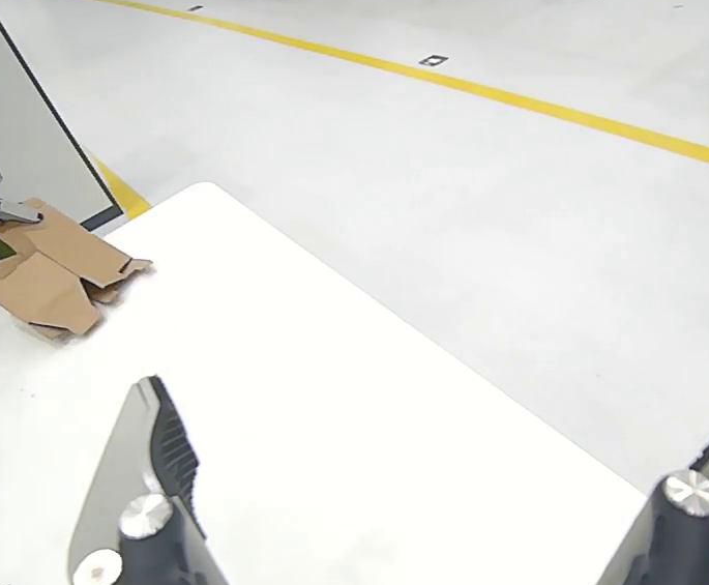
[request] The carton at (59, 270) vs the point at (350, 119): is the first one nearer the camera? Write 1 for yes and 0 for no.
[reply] 1
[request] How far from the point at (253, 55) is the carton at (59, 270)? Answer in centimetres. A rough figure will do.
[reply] 261 centimetres
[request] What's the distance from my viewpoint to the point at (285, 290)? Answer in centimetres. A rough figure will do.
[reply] 61 centimetres
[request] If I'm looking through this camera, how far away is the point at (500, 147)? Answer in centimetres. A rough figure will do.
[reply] 187 centimetres
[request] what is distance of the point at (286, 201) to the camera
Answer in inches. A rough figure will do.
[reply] 74 inches
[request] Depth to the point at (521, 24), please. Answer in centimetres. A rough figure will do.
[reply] 268 centimetres
